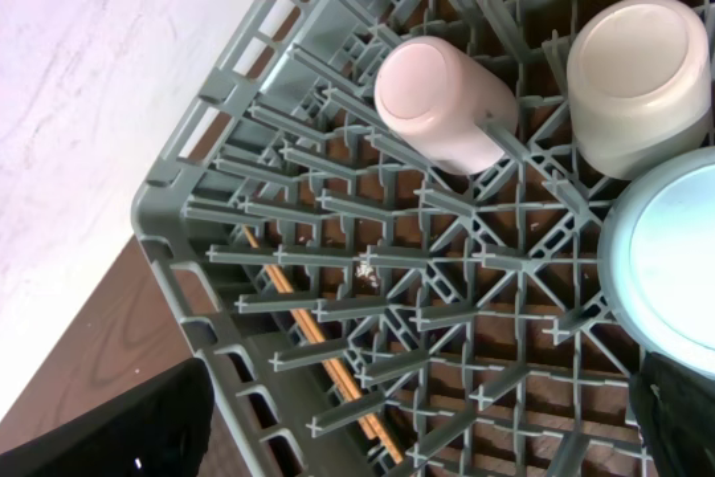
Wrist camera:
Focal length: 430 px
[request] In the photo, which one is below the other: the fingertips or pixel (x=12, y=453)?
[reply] Pixel (x=12, y=453).
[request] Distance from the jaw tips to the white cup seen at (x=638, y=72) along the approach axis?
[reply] Approx. 13.1 centimetres.
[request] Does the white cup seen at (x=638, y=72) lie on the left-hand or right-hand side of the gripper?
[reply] Right.
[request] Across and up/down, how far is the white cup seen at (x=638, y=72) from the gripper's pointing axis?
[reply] 9.8 centimetres right and 5.9 centimetres up.
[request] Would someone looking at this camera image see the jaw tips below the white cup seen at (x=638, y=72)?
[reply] Yes.
